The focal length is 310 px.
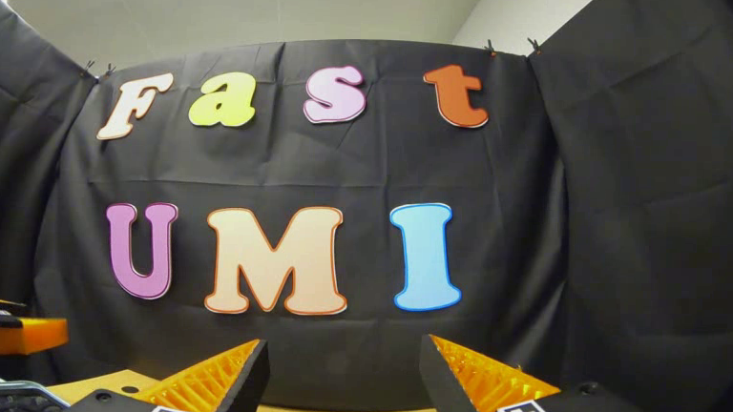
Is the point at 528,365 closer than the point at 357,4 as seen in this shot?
Yes

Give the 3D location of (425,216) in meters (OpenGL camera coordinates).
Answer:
(0.166, -0.032, -0.849)

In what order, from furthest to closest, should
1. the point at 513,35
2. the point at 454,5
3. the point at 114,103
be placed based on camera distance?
the point at 454,5 > the point at 513,35 > the point at 114,103

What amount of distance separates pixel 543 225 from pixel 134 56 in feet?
11.463

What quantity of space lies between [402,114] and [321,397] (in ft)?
3.285

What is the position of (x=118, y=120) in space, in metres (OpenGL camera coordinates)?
(-0.932, 0.375, -0.833)

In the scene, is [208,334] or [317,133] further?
[317,133]

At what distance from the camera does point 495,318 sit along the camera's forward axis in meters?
0.786

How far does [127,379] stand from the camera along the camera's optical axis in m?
0.614

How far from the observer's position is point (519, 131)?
938mm

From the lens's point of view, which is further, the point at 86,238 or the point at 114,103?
the point at 114,103

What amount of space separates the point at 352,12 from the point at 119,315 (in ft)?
8.462

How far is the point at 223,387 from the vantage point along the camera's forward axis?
0.095m

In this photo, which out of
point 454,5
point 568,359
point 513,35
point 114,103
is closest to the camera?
point 568,359

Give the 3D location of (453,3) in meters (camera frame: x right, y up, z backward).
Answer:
(0.711, 1.766, -1.795)

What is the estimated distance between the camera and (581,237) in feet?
2.566

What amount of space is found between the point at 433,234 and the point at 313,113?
562 mm

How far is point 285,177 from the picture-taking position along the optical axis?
0.854 meters

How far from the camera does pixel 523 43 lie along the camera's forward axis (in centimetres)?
126.2

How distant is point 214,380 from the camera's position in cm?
9.8

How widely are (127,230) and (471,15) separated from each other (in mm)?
2659

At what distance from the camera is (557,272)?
0.820 m

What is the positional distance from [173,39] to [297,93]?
217.6 cm
